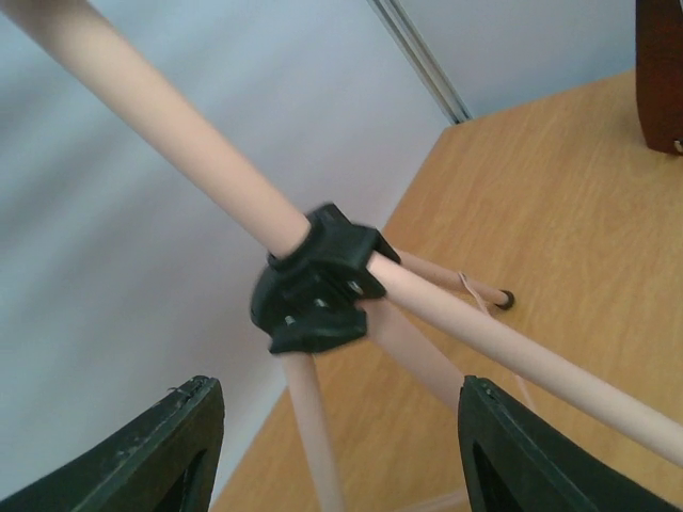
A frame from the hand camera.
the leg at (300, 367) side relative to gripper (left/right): left
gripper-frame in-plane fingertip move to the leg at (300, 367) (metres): left: 0.017 / down: 0.042
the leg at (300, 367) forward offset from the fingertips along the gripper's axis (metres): 0.059
